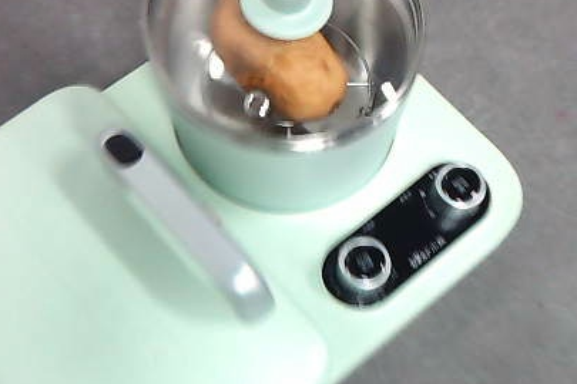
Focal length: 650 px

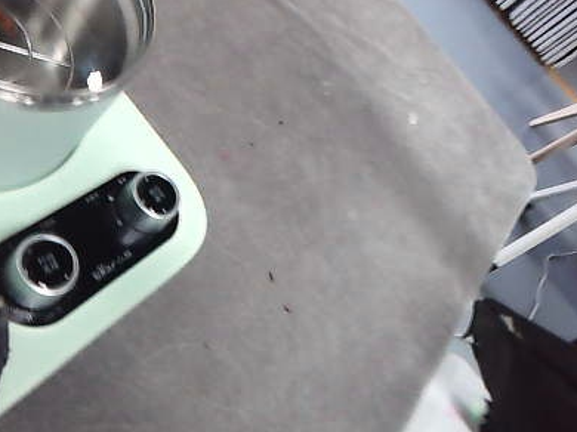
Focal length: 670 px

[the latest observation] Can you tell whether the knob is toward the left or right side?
left
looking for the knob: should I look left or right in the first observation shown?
right
